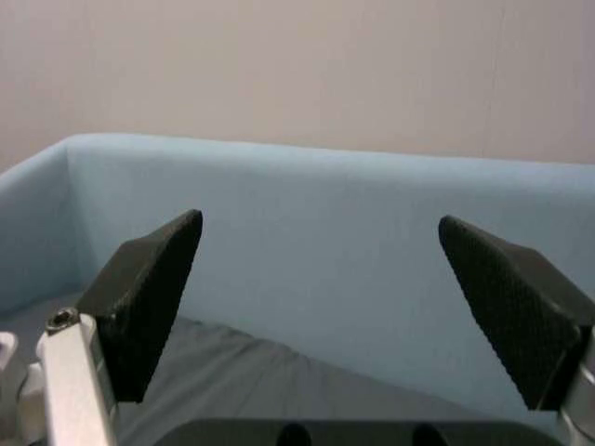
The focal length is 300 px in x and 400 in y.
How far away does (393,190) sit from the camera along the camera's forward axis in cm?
48.0

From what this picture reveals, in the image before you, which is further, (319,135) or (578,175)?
(319,135)

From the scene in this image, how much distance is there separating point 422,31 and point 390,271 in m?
0.378

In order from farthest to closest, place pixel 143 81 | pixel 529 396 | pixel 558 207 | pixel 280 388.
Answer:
pixel 143 81 → pixel 280 388 → pixel 558 207 → pixel 529 396

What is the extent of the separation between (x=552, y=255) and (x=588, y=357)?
0.463 meters

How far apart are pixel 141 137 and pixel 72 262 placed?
13.31 inches

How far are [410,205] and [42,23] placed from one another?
1064 millimetres

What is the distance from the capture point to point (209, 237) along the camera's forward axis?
2.032 feet

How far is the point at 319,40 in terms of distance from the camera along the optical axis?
66.2cm

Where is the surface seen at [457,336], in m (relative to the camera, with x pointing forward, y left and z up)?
(0.501, -0.274, -0.140)

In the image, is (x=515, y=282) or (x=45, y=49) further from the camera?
(x=45, y=49)

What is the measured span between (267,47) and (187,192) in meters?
0.315

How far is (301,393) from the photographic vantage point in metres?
0.556

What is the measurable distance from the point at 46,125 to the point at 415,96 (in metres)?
1.079

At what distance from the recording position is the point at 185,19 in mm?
737

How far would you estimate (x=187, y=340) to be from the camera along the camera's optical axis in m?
0.657

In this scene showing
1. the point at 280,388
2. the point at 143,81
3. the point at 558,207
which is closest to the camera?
the point at 558,207

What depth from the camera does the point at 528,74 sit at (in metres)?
0.566

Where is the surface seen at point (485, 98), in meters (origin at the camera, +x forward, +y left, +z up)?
(0.594, -0.380, 0.188)

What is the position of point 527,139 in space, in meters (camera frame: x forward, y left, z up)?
(0.586, -0.459, 0.125)

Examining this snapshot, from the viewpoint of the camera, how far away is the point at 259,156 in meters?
0.556

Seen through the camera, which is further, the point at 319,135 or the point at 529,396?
the point at 319,135

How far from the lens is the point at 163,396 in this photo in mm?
540
